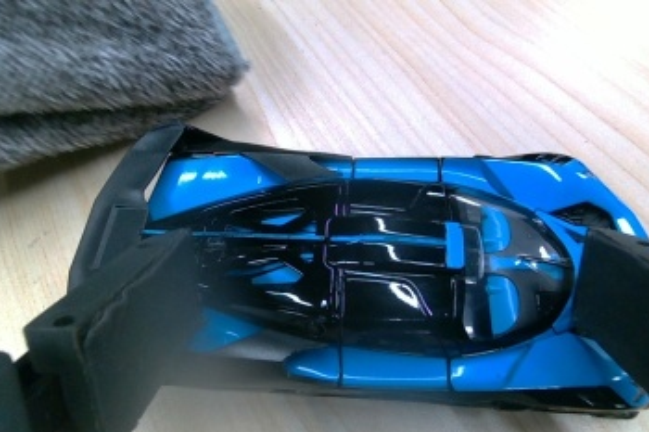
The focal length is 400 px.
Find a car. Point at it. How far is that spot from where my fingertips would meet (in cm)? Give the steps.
Where the fingertips would meet: pixel (381, 245), depth ≈ 11.2 cm
Car: pixel (390, 264), depth ≈ 9.1 cm
Forward = object depth - fingertip depth = 9.1 - 11.2 = -2.1 cm
Right of the fingertips ≈ 0.0 cm
Down from the fingertips ≈ 0.3 cm
Straight-line distance = sqrt(forward^2 + right^2 + down^2) = sqrt((-2.1)^2 + 0.0^2 + 0.3^2) = 2.1 cm
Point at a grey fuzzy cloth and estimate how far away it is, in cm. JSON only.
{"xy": [80, 69], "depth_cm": 12.1}
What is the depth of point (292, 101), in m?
0.160
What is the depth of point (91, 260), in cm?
9.3
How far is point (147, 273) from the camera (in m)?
0.066
